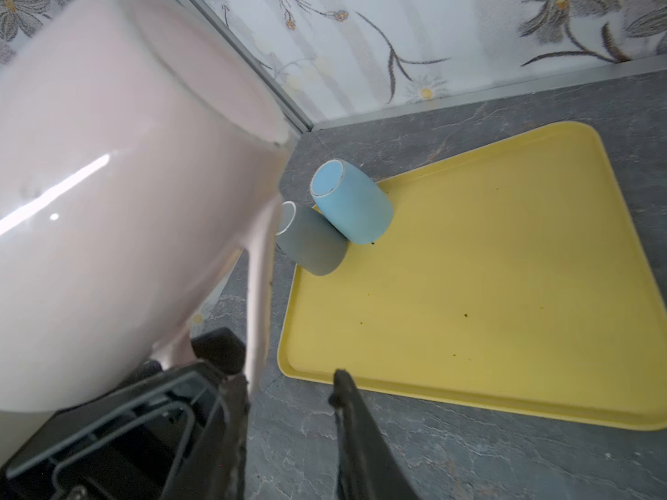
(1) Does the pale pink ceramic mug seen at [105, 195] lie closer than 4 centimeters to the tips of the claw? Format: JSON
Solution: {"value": false}
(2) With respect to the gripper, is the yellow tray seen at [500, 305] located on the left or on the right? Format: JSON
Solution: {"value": "right"}
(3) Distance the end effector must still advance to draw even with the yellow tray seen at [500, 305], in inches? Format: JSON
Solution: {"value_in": 6.5}
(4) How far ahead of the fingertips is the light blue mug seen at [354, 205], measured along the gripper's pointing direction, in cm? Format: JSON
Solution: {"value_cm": 29.8}
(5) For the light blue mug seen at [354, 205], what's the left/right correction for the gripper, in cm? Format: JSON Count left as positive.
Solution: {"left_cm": -8.7}
